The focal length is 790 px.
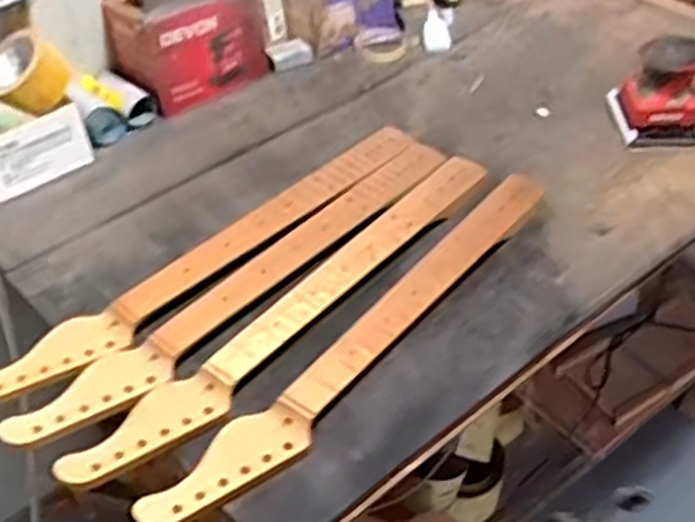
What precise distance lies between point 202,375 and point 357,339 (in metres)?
0.169

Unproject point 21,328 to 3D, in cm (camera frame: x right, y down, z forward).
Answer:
(-39.6, 8.3, 96.6)

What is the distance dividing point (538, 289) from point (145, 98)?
62.9 cm

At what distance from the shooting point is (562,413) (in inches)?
60.98

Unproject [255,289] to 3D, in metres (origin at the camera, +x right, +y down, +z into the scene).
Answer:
(-0.106, 0.035, 0.916)

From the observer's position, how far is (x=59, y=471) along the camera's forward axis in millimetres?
767

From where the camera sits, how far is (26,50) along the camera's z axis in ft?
3.656

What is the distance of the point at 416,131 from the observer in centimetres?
122.5

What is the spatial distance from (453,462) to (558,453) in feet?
0.814

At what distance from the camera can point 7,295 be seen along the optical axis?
37.95 inches

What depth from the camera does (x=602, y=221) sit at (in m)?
1.076

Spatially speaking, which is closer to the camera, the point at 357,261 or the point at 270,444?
the point at 270,444

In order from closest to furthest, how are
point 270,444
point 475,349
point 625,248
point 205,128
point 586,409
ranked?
point 270,444
point 475,349
point 625,248
point 205,128
point 586,409

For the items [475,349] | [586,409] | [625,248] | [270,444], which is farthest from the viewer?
[586,409]

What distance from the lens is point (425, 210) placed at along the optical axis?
3.324 ft

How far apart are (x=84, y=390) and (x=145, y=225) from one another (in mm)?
281

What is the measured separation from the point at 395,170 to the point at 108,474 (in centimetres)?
53.9

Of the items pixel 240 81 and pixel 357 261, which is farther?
pixel 240 81

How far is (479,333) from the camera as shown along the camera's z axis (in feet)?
2.974

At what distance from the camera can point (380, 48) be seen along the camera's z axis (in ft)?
4.420

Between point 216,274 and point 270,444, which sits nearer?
point 270,444

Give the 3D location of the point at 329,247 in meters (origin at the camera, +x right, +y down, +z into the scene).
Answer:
(-0.021, -0.015, 0.970)

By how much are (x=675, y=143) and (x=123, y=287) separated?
772 millimetres
